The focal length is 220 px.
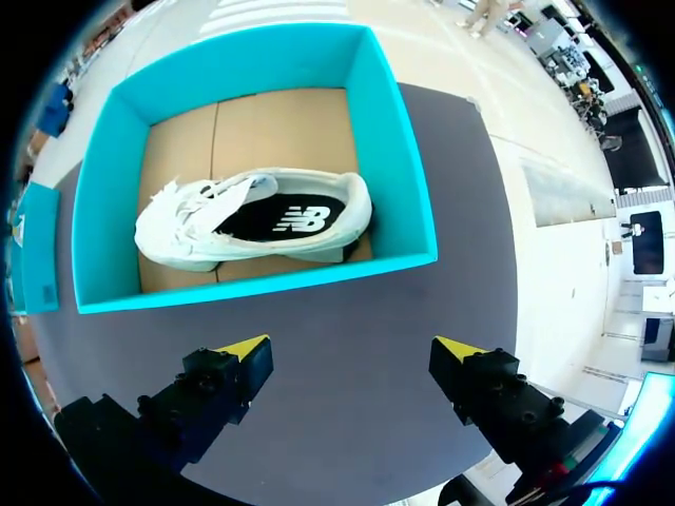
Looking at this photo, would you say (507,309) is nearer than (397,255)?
No

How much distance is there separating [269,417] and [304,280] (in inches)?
10.74

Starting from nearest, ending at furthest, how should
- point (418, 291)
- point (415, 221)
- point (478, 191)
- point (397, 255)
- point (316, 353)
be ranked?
point (415, 221)
point (397, 255)
point (316, 353)
point (418, 291)
point (478, 191)

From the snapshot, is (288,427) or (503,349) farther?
(503,349)

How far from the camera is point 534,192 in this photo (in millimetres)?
1441

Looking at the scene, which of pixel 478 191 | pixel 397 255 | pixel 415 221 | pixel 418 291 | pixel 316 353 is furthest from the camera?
pixel 478 191

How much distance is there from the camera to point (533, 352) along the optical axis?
1.400m

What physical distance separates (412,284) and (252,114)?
0.350 meters

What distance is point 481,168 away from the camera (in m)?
0.355

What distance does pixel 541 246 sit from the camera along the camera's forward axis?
1426mm

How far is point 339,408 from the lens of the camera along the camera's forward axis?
0.282 metres

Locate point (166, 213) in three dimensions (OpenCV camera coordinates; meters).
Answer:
(-0.177, -0.044, 0.153)

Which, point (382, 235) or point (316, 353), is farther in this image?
point (316, 353)

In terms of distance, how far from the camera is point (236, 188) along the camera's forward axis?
0.473 ft

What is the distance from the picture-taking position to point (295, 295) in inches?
10.77

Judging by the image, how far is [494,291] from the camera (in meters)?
0.348

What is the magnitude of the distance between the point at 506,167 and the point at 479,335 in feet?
5.530

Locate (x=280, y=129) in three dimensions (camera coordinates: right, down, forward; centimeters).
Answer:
(-10.3, -18.7, 26.7)

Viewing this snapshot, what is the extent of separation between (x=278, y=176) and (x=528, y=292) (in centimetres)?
193.6

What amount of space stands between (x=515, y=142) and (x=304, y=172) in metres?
2.197

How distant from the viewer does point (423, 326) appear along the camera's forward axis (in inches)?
12.29

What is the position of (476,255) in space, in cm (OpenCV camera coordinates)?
(21.2, -0.6, 33.8)

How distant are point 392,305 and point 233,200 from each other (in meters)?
0.239
